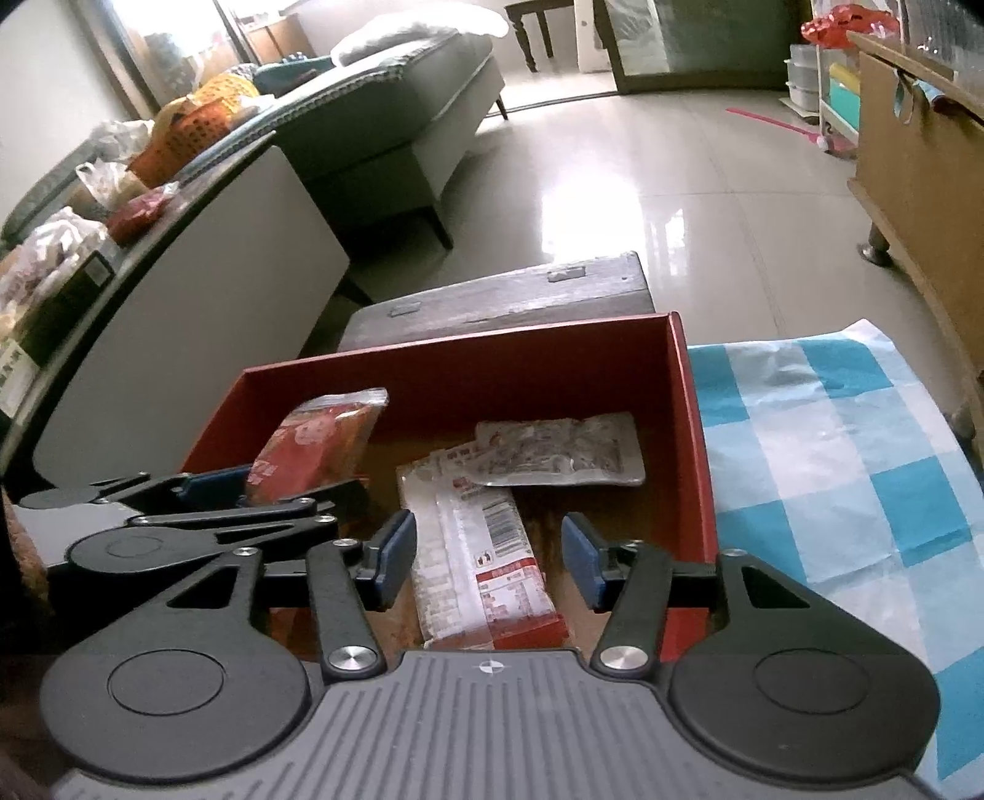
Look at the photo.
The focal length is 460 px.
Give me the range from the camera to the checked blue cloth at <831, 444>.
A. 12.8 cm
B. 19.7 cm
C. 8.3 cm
B. 19.7 cm
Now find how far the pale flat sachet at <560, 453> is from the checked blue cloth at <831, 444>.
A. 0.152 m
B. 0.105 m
A. 0.152 m
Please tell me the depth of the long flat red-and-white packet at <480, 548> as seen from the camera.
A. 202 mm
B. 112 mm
A. 202 mm
